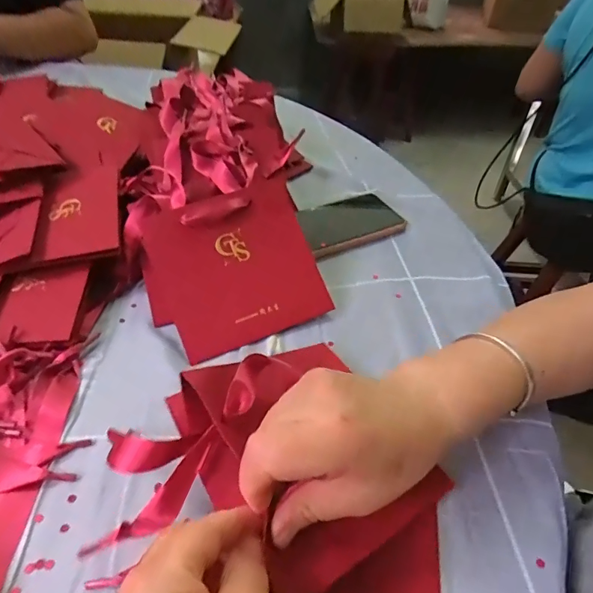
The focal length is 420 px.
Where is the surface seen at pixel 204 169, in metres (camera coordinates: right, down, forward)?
(-0.098, -0.136, 0.453)

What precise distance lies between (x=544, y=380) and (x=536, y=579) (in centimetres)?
11.7

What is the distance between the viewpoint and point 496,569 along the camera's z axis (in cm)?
25.6

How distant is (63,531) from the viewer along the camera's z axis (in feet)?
0.88

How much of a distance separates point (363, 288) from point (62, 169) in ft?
1.15

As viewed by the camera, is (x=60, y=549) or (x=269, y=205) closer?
(x=60, y=549)

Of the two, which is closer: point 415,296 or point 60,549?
point 60,549

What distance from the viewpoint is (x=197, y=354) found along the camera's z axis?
0.36 metres

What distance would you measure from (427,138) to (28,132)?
2.21 metres

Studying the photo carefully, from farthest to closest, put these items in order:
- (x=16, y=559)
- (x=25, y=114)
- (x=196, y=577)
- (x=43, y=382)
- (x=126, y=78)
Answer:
(x=126, y=78) → (x=25, y=114) → (x=43, y=382) → (x=16, y=559) → (x=196, y=577)

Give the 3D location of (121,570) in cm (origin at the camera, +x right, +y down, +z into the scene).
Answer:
(-10.3, 16.1, 24.8)

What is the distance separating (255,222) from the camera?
1.309 feet

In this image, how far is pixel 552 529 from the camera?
26.8 centimetres

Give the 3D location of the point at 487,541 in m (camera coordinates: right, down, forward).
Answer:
(0.120, 0.155, 0.267)

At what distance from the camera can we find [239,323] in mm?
374

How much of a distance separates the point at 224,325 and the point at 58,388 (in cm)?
14.1

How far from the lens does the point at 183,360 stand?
36.0cm

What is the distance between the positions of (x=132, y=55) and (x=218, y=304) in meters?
1.35

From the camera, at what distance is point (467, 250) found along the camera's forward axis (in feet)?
1.56

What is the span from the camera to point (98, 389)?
340mm

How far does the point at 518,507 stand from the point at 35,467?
1.076 ft

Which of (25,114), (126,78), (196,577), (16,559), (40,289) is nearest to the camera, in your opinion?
(196,577)

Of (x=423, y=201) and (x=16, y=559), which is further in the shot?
(x=423, y=201)
